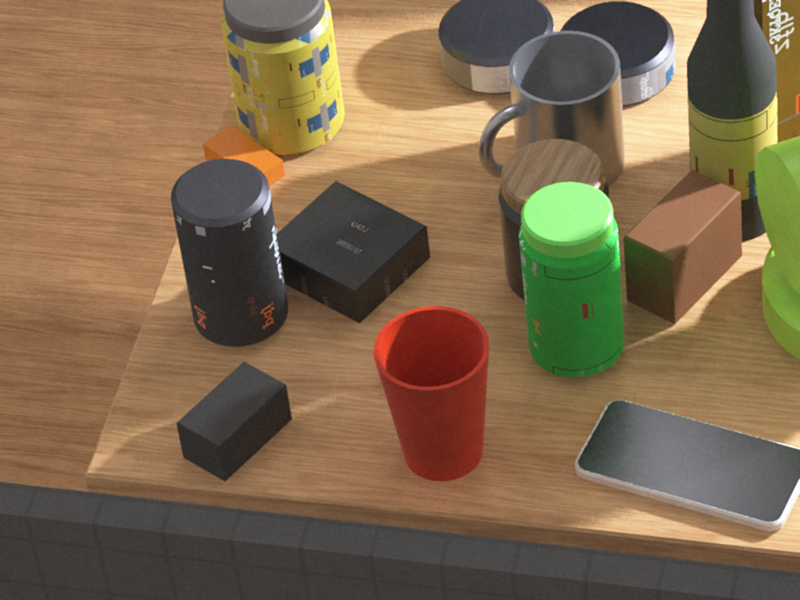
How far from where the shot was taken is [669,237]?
7.229 ft

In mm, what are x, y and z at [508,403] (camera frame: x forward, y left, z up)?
(2197, -72, -69)

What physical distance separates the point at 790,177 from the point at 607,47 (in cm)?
24.1

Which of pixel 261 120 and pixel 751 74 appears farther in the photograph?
pixel 261 120

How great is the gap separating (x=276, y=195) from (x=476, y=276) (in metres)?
0.171

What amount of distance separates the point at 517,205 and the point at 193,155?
1546 millimetres

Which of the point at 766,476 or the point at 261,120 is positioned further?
the point at 261,120

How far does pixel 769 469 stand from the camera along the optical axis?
6.970 feet

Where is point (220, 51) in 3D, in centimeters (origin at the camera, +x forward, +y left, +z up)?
(382.8, 20.8, 28.9)

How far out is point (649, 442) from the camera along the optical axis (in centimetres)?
215.0

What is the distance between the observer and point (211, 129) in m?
3.734

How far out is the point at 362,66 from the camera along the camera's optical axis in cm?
244.9

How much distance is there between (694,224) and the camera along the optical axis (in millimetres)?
2210

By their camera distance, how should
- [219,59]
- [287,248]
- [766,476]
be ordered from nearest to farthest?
[766,476], [287,248], [219,59]

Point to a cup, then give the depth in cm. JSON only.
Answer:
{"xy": [436, 388], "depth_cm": 207.6}

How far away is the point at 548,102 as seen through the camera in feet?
7.447

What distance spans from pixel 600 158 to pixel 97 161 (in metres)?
1.484

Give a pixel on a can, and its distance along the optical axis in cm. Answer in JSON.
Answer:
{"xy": [230, 251], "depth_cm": 218.7}

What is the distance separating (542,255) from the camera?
2132 millimetres
